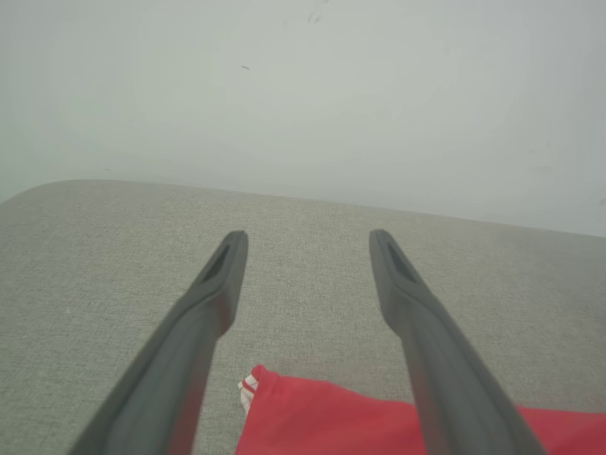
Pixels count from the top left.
How far is the spot at (328,267) from where the picture was taken? (Unit: cm) Return JSON.
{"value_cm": 34.8}

How far is the spot at (373,141) from where the picture was taken? (Unit: cm) Return JSON.
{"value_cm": 61.2}

Is the spot at (81,30) more than 100 cm from where the picture was taken? Return JSON.
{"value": false}

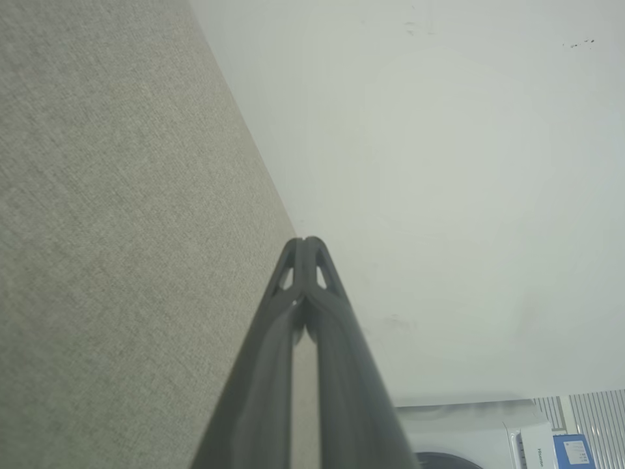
How far is the spot at (385,281) from where the picture was taken? (Unit: cm) Return JSON.
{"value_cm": 82.7}

How far is the spot at (118,105) from where the picture was taken? (Unit: cm) Return JSON.
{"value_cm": 20.0}

Is the spot at (558,355) more than 40 cm from where the picture was taken? Return JSON.
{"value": true}

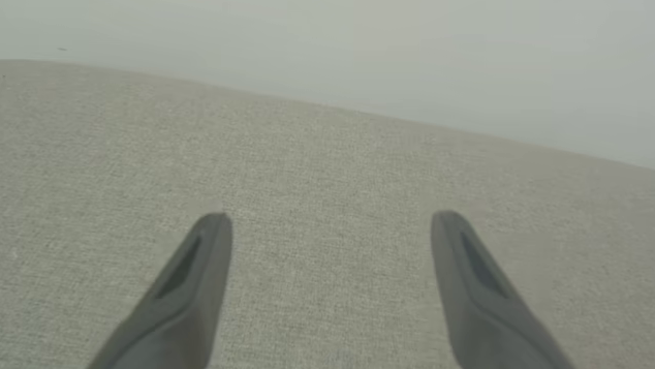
How far is the spot at (292,355) from where the picture was taken? (Unit: cm) Return JSON.
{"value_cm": 24.6}

How far is the spot at (459,188) from where the picture was taken? (Unit: cm) Return JSON.
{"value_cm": 38.6}

Is the spot at (647,33) more than 80 cm from where the picture was taken? Return JSON.
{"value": false}

